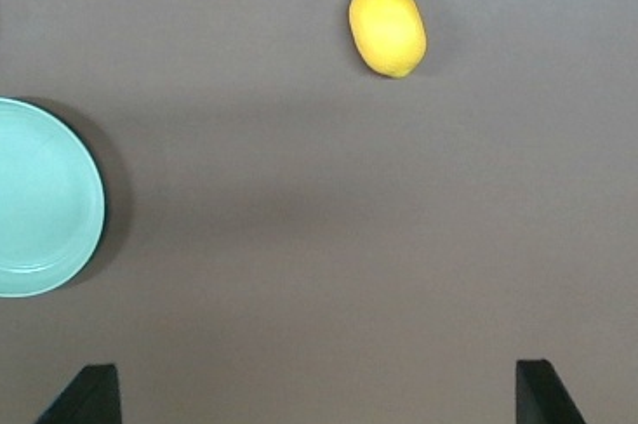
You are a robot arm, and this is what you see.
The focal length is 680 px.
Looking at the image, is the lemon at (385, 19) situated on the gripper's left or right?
To line up with the lemon at (385, 19), the gripper must shift right.
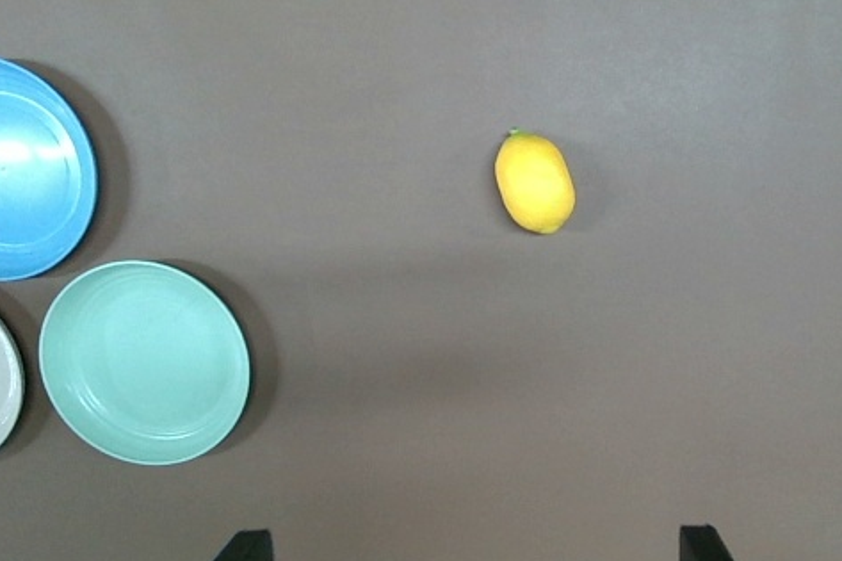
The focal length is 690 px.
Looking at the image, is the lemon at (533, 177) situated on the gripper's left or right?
To line up with the lemon at (533, 177), the gripper must shift right.
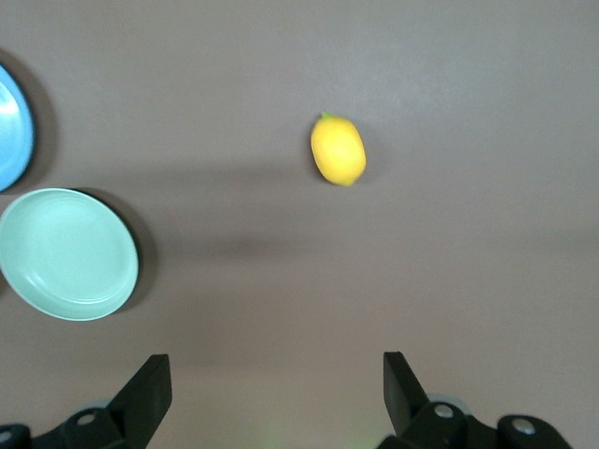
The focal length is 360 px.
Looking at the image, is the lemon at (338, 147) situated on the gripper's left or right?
To line up with the lemon at (338, 147), the gripper must shift right.
